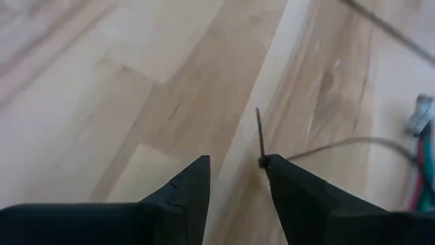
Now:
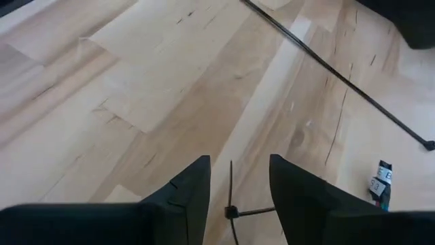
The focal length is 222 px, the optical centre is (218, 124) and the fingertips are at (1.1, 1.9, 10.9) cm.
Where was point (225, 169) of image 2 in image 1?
[255, 119]
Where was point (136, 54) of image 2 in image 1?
out of view
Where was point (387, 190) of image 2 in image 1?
[428, 125]
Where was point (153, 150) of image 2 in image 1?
[174, 101]
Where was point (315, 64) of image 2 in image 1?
[335, 0]
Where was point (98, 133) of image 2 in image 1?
[108, 87]
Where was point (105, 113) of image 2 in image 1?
[112, 66]
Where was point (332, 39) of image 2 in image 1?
out of view
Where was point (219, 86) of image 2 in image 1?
[236, 28]
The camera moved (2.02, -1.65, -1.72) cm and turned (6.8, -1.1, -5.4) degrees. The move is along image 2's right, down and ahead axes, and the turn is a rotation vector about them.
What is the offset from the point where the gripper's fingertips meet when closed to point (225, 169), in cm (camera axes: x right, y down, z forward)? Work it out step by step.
In image 1: (255, 119)
Lens distortion: small
With the camera's turn undone = (255, 119) rotated by (-6.8, 1.1, 5.4) degrees = (259, 149)
Parallax in x = 259 − 225 = 34 px
Pixels from centre = 259 − 218 = 41 px
Depth = (focal length × move right − pixels from centre × move ahead) / parallax = (222 × 2.02 − 41 × (-1.72)) / 34 = (448.44 − (-70.52)) / 34 = 518.96 / 34 = 15.3 cm
Right of the camera = (x − centre x) × depth / focal length = (225 − 218) × 15.3 / 222 = 0.5 cm
Down from the camera = (y − centre y) × depth / focal length = (169 − 124) × 15.3 / 222 = 3.1 cm
From the fingertips = (right, down, depth) − fingertips = (0.5, 3.1, 15.3) − (1.1, 1.9, 10.9) = (-0.6, 1.2, 4.4) cm
Is that point where the fingertips would close? no
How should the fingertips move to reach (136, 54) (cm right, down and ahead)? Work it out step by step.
In image 1: out of view, so can't triangulate
Estimated depth ≈ 17.1 cm
Right of the camera = (x − centre x) × depth / focal length = (136 − 218) × 17.1 / 222 = -6.3 cm
Down from the camera = (y − centre y) × depth / focal length = (54 − 124) × 17.1 / 222 = -5.4 cm
From the fingertips = (right, down, depth) − fingertips = (-6.3, -5.4, 17.1) − (1.1, 1.9, 10.9) = (-7.4, -7.3, 6.2) cm
Is that point where the fingertips would close? no
